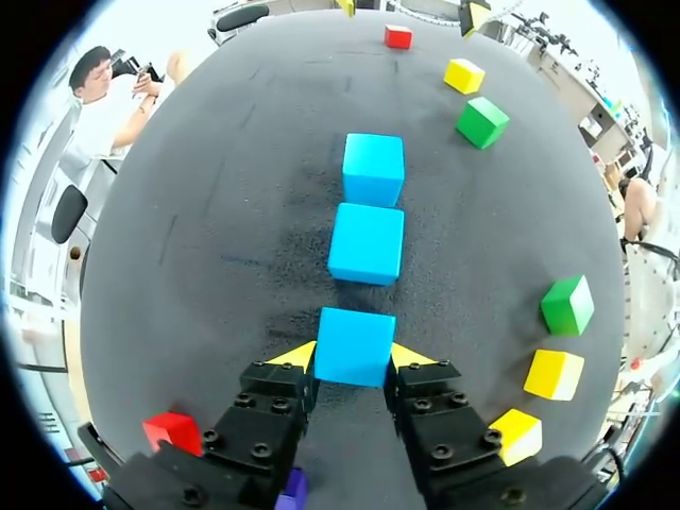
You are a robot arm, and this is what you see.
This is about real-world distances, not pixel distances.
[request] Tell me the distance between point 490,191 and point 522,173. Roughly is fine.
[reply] 0.05 metres
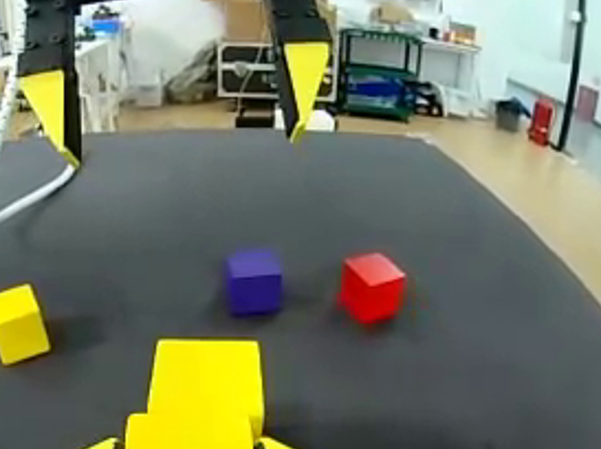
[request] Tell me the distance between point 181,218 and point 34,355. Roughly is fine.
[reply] 0.19 metres
